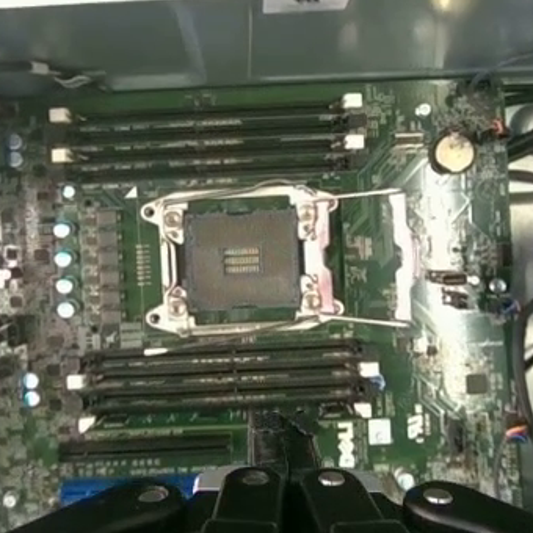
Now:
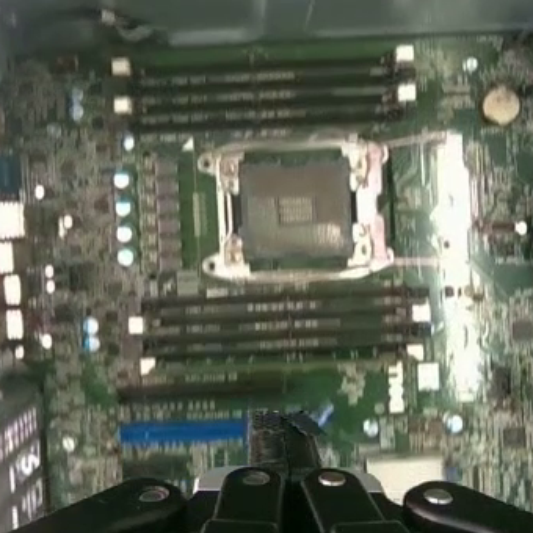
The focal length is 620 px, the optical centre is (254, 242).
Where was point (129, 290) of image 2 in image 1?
[71, 343]
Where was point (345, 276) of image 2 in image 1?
[294, 328]
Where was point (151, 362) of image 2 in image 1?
[90, 420]
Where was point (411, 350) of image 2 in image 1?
[358, 407]
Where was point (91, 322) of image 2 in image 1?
[31, 376]
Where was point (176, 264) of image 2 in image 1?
[118, 316]
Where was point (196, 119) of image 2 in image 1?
[139, 167]
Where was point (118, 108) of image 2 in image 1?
[55, 159]
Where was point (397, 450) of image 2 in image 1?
hidden
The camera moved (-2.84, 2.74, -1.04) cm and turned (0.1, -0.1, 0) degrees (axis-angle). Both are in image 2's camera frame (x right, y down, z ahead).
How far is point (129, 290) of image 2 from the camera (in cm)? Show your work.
Same point in image 1: (71, 343)
Lens distortion: small
With the camera's turn undone = (71, 343) rotated by (-0.1, 0.1, 0) degrees = (72, 344)
Shift in x = 72 - 129 = -57 px
Pixels from centre = 72 - 254 = -182 px
Depth = (focal length × move right - pixels from centre × move ahead) / shift = (620 × (-2.84) - (-182) × (-1.04)) / (-57) = (-1760.8 - 189.28) / (-57) = -1950.08 / (-57) = 34.2 cm
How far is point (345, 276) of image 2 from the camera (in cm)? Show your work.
Same point in image 1: (294, 328)
Lens distortion: small
With the camera's turn undone = (294, 328) rotated by (-0.1, 0.1, 0) degrees = (295, 329)
Shift in y = 329 - 276 = 53 px
Pixels from centre = 329 - 242 = 87 px
Depth = (focal length × move down - pixels from centre × move ahead) / shift = (620 × 2.74 - 87 × (-1.04)) / 53 = (1698.8 - (-90.48)) / 53 = 1789.28 / 53 = 33.8 cm
